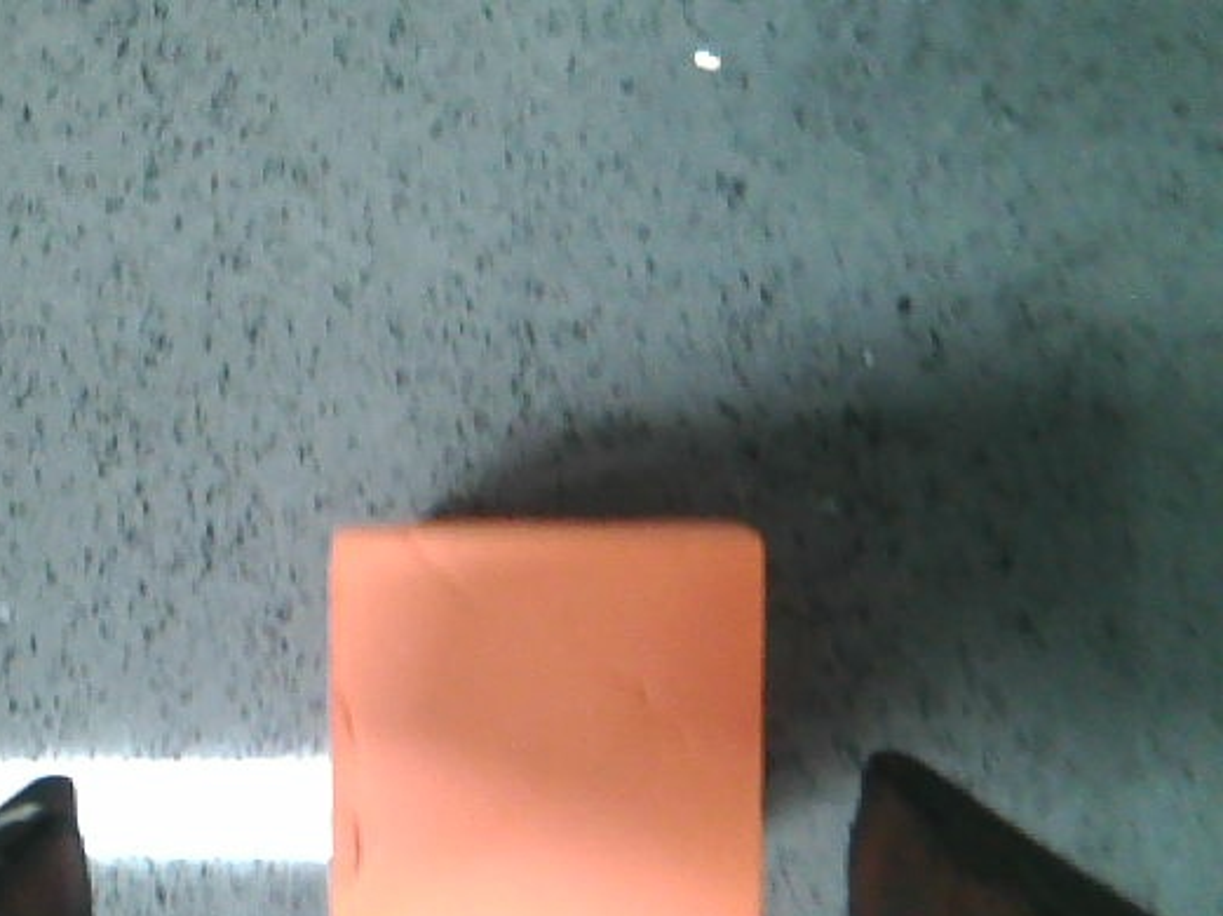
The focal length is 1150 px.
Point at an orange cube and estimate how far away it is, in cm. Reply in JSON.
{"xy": [545, 691], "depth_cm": 16.3}
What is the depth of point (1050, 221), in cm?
20.6
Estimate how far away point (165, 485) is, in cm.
23.4
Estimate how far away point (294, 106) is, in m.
0.228
